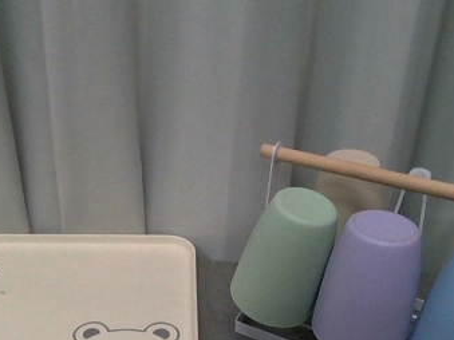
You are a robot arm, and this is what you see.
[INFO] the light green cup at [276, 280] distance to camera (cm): 44.7
